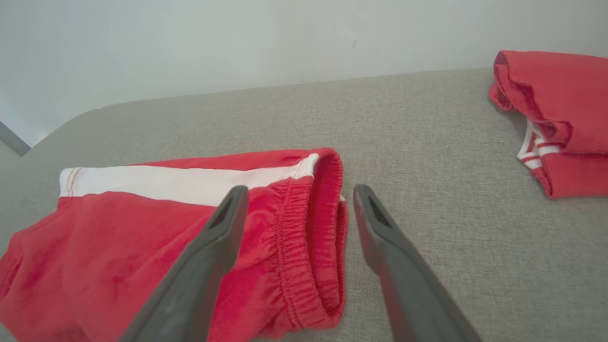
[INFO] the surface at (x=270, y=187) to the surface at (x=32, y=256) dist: 20.5 cm.
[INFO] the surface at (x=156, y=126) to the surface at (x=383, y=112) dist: 30.0 cm.
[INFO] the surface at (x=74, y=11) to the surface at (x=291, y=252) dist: 73.2 cm.
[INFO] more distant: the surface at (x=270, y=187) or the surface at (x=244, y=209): The surface at (x=270, y=187).
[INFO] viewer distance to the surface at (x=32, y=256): 20.4 cm.
